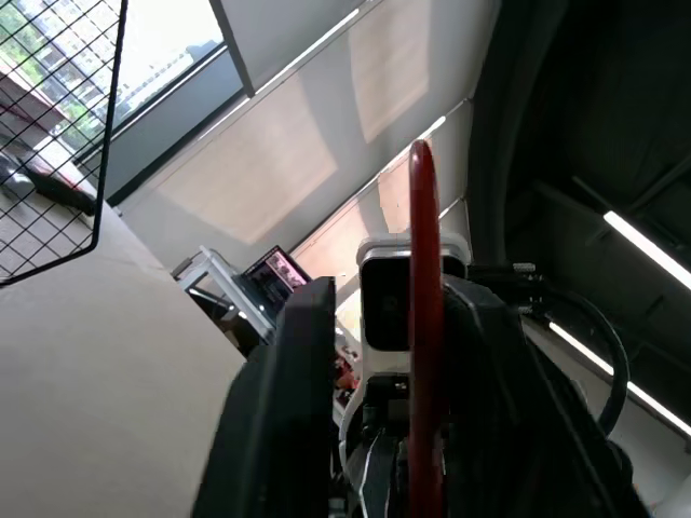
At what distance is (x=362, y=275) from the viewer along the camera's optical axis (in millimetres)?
170

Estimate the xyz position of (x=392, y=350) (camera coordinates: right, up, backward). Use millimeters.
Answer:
(19, -37, -176)

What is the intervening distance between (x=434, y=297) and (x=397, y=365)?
106 millimetres

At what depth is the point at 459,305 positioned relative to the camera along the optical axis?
75 mm

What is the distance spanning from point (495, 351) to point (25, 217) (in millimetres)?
421

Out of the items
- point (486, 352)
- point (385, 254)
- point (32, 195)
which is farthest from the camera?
point (32, 195)

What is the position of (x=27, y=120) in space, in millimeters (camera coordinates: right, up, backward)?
(-365, 161, -483)

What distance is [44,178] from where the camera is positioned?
43.5 cm

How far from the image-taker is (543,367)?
6.5cm

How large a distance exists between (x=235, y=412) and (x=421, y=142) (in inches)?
2.26

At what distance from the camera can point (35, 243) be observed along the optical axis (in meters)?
0.34

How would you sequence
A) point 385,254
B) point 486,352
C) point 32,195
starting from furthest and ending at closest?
point 32,195, point 385,254, point 486,352

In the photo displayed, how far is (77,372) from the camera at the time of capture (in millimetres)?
262

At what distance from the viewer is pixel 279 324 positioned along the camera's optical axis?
0.07 metres

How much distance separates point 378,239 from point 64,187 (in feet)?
1.43

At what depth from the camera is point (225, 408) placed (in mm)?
65

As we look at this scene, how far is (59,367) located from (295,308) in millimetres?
247

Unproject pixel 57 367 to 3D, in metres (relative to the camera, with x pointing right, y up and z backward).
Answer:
(-0.172, -0.064, -0.252)

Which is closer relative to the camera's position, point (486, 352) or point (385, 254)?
point (486, 352)

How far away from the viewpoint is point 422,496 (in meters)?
0.08

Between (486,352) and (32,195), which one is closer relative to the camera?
(486,352)
